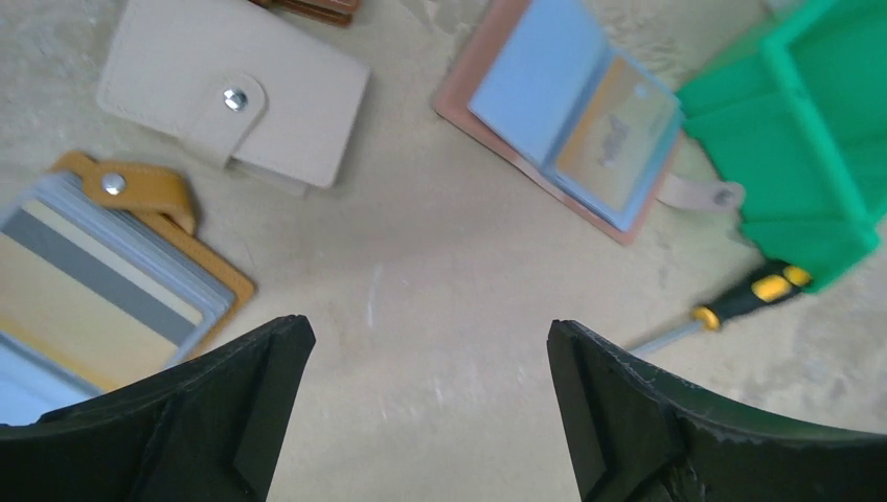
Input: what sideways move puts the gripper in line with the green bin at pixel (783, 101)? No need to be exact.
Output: Right 19 cm.
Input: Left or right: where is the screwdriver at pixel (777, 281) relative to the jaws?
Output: Right.
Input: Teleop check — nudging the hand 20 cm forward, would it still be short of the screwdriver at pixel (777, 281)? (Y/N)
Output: N.
